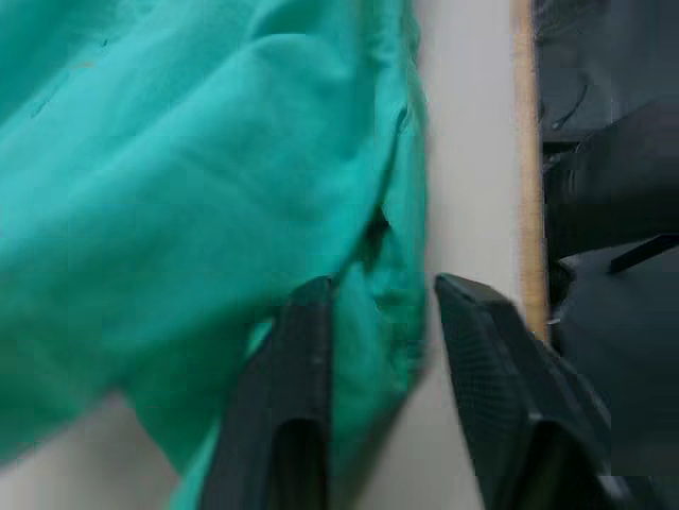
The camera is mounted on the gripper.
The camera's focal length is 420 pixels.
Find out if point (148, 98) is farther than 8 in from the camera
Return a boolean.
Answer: false
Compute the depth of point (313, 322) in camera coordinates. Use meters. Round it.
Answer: 0.07 m
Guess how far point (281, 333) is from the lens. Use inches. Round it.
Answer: 3 in
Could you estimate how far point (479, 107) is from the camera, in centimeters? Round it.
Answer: 16 cm
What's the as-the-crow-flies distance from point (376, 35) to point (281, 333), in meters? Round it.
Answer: 0.11 m
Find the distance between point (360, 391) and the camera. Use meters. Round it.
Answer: 0.10 m
